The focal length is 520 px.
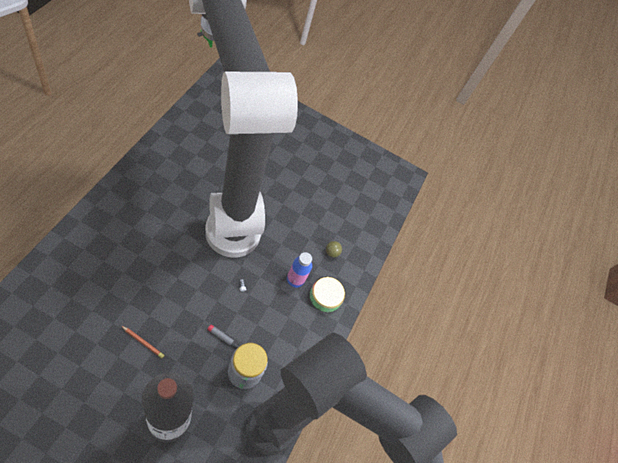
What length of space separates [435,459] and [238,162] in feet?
2.085

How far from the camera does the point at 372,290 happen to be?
206.6 cm

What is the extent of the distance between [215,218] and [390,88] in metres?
1.720

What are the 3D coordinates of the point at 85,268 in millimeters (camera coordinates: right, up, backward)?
(-529, -87, -1231)

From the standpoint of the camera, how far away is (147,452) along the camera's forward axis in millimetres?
1072

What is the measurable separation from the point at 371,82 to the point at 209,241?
164.2 centimetres

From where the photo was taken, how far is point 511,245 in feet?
7.637

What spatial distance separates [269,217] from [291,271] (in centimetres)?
20.0

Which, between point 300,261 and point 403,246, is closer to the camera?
point 300,261

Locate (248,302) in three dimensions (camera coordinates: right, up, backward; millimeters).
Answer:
(-149, -175, -1278)

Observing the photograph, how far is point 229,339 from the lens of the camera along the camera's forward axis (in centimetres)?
120.9

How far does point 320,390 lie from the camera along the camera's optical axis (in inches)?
27.00

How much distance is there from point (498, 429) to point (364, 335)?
59.0 centimetres

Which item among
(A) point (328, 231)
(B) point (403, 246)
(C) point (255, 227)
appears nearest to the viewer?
(C) point (255, 227)

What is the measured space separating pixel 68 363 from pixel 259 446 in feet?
1.465

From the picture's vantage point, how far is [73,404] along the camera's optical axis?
42.74 inches

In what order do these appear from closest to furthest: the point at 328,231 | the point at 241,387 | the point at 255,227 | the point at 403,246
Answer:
1. the point at 241,387
2. the point at 255,227
3. the point at 328,231
4. the point at 403,246

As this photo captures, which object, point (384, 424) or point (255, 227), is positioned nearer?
point (384, 424)

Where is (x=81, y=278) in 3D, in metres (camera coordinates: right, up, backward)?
(-0.532, -0.109, -1.217)

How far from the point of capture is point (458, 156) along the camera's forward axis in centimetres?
252.5

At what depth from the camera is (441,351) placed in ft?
6.571

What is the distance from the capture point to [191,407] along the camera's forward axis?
0.914m

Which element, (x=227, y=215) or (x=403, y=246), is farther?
(x=403, y=246)
